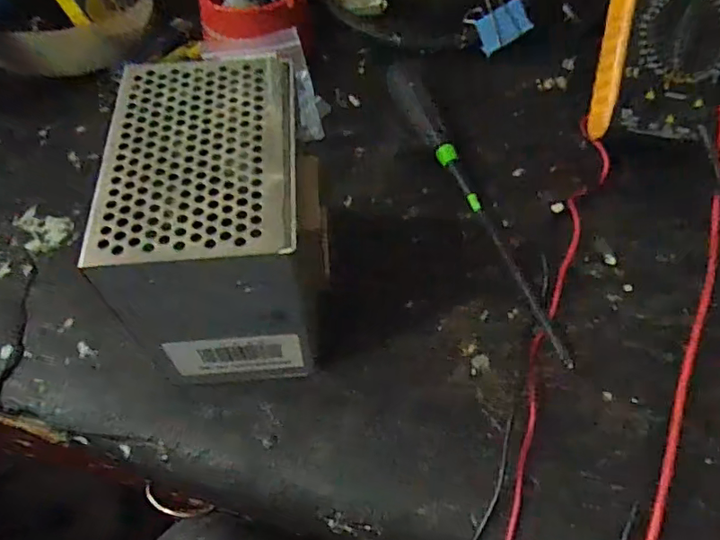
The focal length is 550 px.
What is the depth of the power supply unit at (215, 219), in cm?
25.5
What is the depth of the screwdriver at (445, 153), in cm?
32.9
